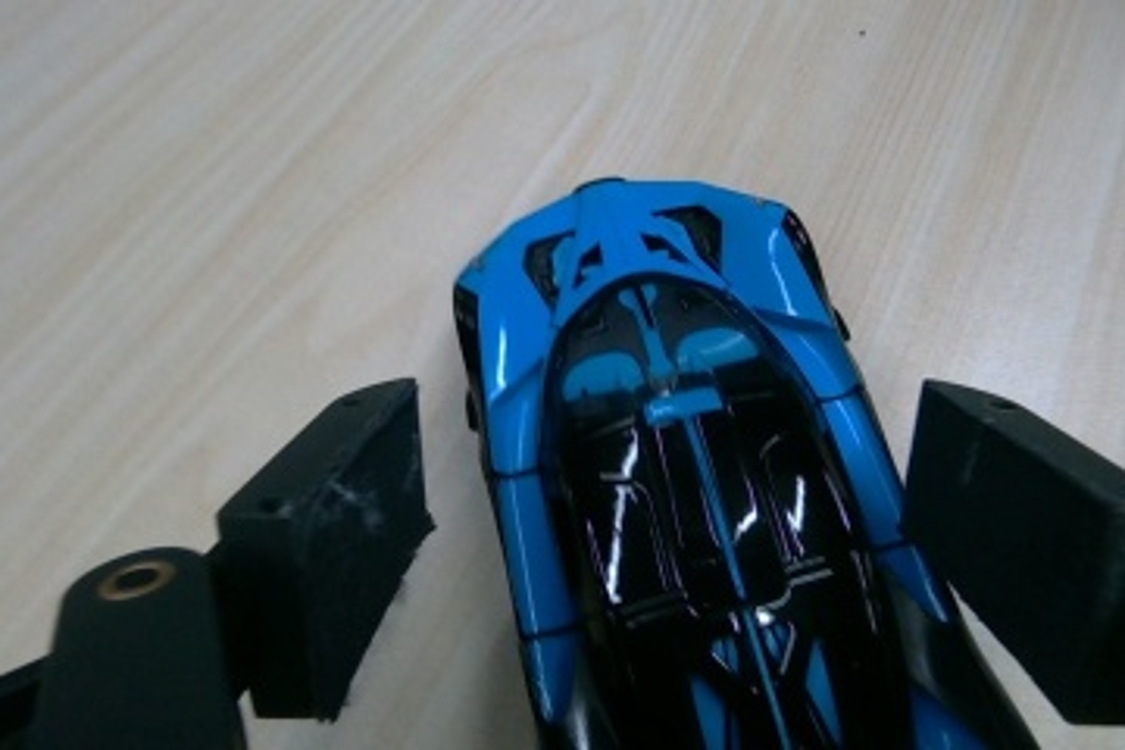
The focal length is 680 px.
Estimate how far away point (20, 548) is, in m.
0.134
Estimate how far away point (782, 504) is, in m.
0.083
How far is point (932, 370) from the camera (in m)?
0.134
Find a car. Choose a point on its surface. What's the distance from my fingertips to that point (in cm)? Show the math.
Where the fingertips would meet: pixel (667, 414), depth ≈ 11.2 cm
Car: pixel (735, 614), depth ≈ 7.8 cm
Forward = object depth - fingertip depth = 7.8 - 11.2 = -3.4 cm
Right of the fingertips ≈ 0.5 cm
Down from the fingertips ≈ 2.1 cm
Straight-line distance = sqrt(forward^2 + right^2 + down^2) = sqrt((-3.4)^2 + 0.5^2 + 2.1^2) = 4.0 cm
